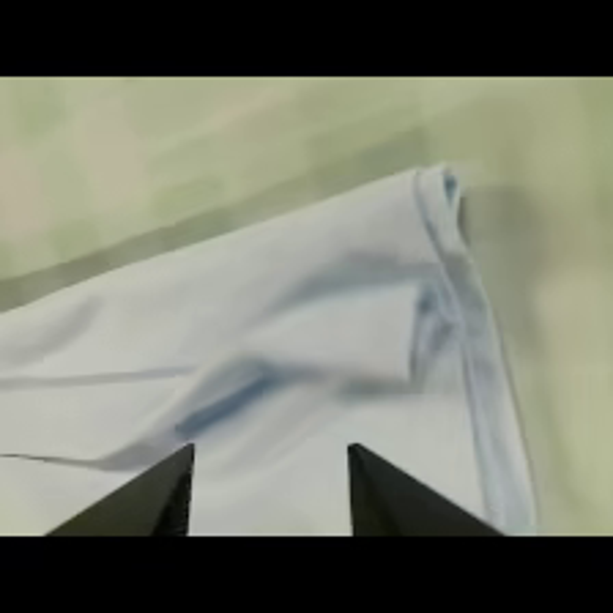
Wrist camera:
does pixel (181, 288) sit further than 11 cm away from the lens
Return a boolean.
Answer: True
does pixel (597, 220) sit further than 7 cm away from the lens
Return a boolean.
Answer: True
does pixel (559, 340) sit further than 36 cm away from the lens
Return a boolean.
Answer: False
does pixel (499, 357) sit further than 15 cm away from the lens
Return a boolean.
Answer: True
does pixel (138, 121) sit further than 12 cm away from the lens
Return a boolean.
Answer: True
